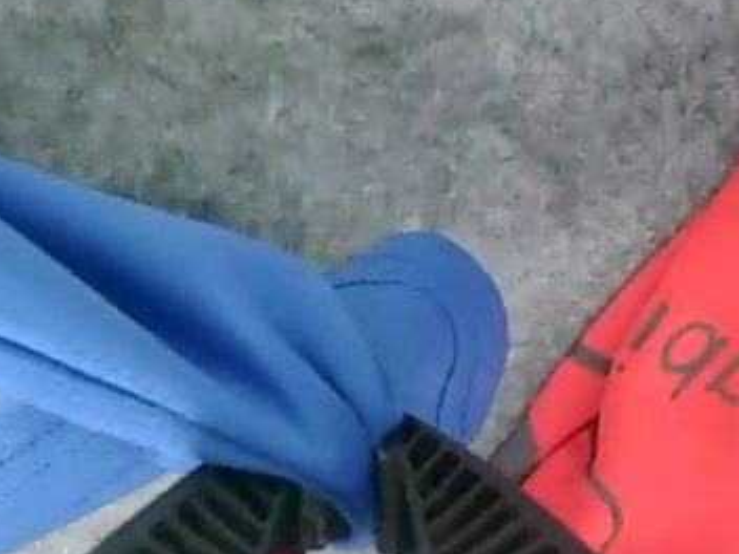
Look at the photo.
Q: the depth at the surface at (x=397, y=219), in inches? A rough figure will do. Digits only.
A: 8
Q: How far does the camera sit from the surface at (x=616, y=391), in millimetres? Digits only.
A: 180
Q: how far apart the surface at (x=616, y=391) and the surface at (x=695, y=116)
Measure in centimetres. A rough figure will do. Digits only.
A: 6
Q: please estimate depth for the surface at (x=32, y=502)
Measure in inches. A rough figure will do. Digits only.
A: 8
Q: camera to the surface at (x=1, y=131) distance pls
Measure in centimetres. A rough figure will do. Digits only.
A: 19
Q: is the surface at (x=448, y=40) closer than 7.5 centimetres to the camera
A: No
